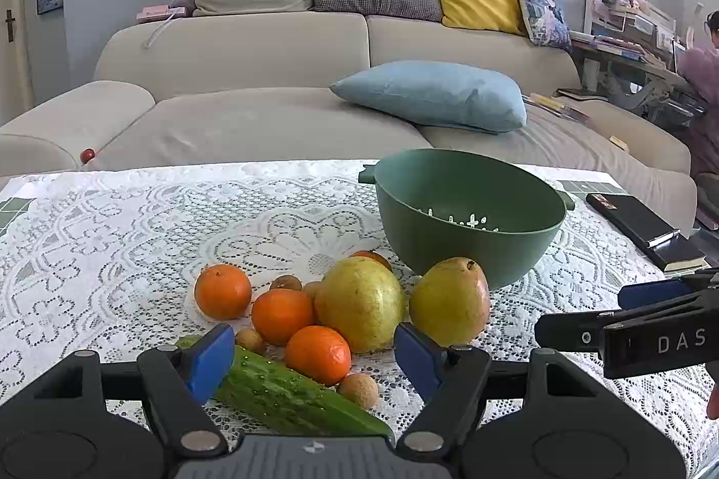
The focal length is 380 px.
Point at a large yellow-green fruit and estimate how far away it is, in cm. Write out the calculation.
Pixel: (361, 298)
Opposite edges: (339, 331), (390, 272)
Apparent span = √((390 − 339)² + (331 − 272)²) = 78 px
Physical span ≈ 5.5 cm
Distance = focal length × physical span / apparent span = 380 × 5.5 / 78 = 26.8 cm
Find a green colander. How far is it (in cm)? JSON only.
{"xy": [445, 204], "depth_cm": 44.1}
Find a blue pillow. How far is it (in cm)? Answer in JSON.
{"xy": [420, 91], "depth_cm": 77.0}
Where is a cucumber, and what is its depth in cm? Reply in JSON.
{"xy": [287, 402], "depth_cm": 20.0}
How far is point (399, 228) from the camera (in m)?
0.31
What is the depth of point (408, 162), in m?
0.41
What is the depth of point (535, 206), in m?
0.36
